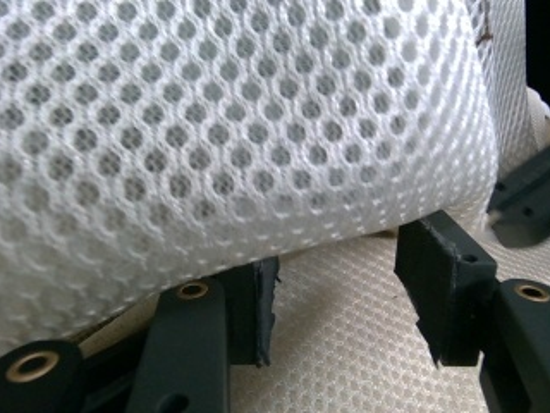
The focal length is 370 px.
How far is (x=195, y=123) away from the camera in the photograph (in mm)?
77

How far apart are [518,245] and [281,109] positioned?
105 millimetres

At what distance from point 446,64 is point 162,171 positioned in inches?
2.69

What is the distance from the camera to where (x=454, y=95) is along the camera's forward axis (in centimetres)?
8.7

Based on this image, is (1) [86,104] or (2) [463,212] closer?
(1) [86,104]

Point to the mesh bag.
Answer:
[200, 129]

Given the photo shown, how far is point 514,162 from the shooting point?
0.461 feet

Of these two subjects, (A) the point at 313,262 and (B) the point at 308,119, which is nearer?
(B) the point at 308,119

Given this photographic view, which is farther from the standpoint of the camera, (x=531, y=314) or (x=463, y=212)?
(x=463, y=212)

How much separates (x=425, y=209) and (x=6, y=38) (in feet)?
0.304

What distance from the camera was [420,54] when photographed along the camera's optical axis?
0.081 m

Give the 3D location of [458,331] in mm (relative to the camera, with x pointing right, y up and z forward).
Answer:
(36, -25, 71)

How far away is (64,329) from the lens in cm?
7.1

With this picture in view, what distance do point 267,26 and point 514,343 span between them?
7.5cm

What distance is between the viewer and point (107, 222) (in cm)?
7.8

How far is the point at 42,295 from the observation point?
0.221 ft

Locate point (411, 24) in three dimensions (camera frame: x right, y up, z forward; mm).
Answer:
(30, 40, 79)

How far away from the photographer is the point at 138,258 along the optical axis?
8.1 centimetres
